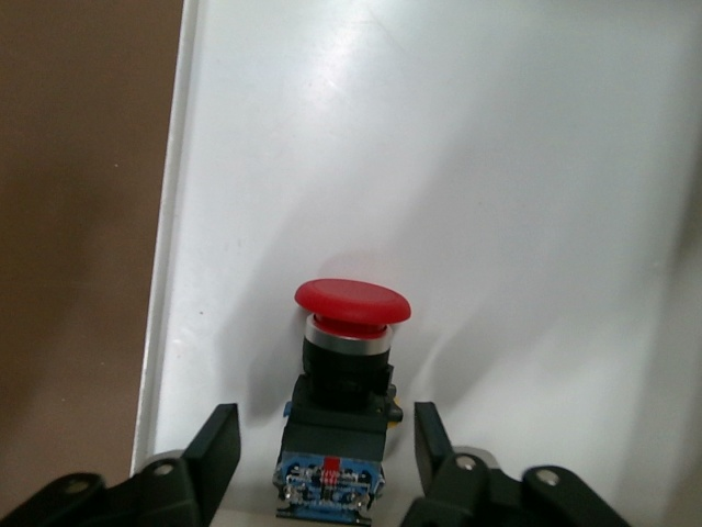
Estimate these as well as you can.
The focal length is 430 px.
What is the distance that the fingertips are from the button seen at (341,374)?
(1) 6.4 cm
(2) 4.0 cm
2
